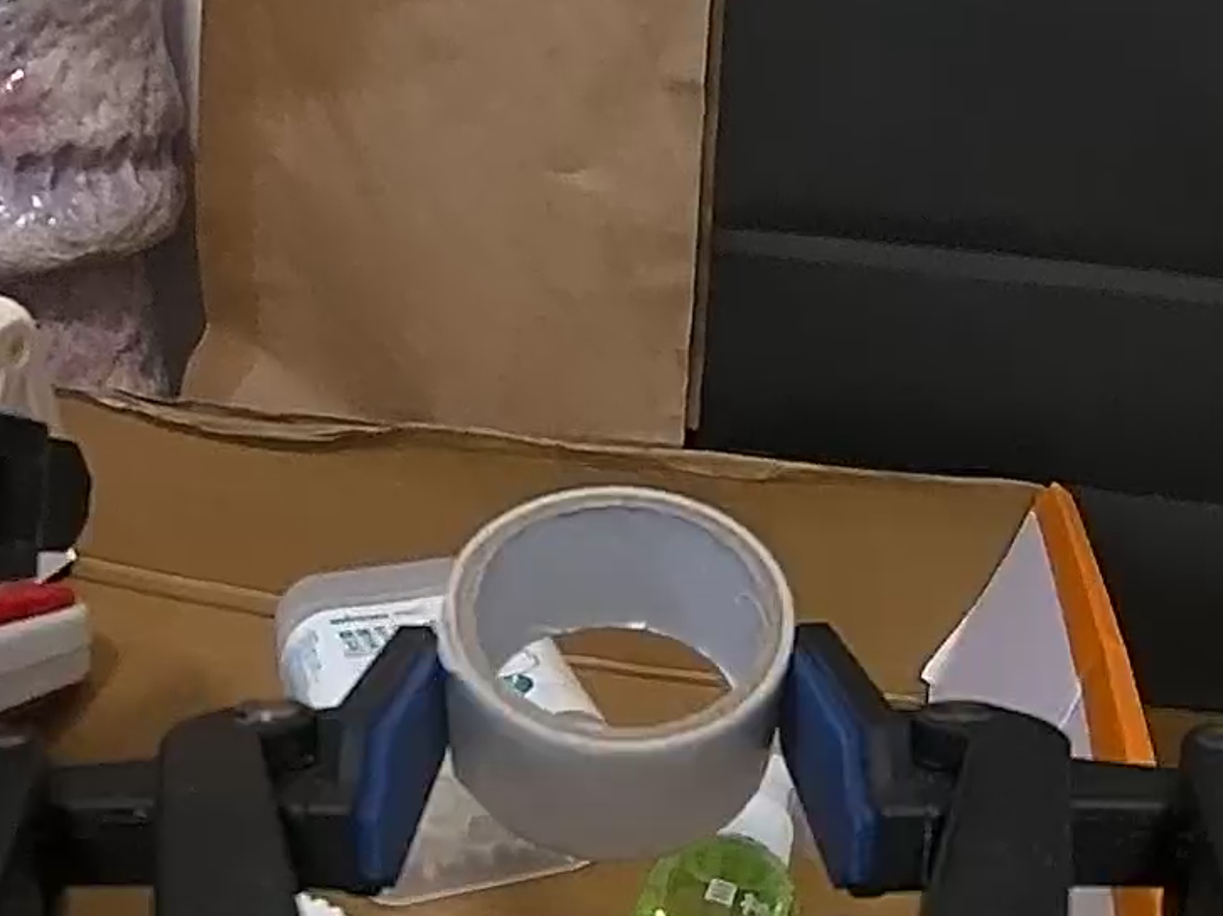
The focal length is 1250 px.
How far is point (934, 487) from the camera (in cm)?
31.5
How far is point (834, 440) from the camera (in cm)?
34.3
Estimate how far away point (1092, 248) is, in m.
0.31
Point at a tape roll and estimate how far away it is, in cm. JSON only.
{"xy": [654, 561], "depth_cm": 15.3}
